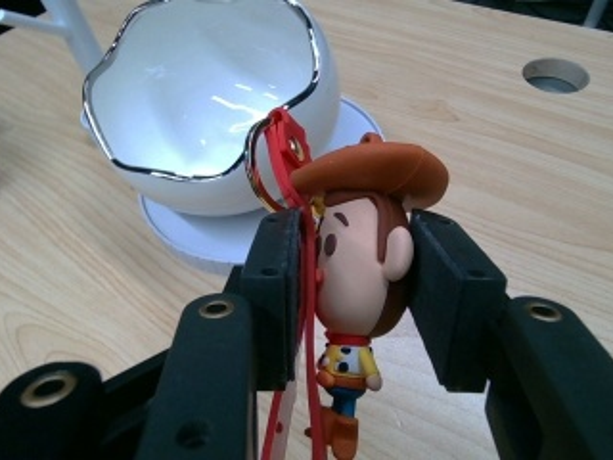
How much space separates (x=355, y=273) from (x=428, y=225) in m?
0.02

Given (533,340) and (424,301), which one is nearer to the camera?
(533,340)

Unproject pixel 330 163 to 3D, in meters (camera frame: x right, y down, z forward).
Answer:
(0.006, -0.016, 0.099)

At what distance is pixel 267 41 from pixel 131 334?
0.18 meters

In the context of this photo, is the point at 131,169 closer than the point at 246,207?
Yes

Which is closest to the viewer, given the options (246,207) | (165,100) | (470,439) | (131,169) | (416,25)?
(470,439)

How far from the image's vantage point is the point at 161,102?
26.7 centimetres

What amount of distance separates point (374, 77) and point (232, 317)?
0.32 metres

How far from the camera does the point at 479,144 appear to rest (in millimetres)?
288

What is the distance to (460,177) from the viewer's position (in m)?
0.27

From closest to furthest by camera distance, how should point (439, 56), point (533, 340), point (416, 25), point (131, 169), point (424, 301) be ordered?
1. point (533, 340)
2. point (424, 301)
3. point (131, 169)
4. point (439, 56)
5. point (416, 25)

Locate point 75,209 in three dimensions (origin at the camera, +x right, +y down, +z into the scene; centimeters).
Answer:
(-16.1, -1.4, 29.5)

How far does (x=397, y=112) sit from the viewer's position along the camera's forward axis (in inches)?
12.57

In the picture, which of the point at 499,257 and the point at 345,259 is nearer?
the point at 345,259

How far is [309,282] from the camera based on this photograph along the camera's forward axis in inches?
3.70

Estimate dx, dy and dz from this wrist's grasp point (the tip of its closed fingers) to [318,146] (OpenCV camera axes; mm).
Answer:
(-6, -50, 107)

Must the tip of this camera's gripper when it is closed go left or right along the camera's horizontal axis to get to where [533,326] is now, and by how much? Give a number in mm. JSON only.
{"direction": "right", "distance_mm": 24}

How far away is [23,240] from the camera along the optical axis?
283mm

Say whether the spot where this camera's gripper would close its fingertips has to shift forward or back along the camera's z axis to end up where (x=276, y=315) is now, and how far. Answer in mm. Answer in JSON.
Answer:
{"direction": "back", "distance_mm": 36}

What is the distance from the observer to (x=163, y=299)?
24.2cm

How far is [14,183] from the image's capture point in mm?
321

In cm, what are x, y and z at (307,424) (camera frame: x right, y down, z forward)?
(0.1, 9.0, 19.2)

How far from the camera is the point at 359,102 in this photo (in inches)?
13.08

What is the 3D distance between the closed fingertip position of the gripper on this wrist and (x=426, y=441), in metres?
0.12

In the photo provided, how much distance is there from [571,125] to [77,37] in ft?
1.15

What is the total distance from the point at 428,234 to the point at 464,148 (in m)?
0.22

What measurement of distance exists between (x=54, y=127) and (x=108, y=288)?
0.19 m
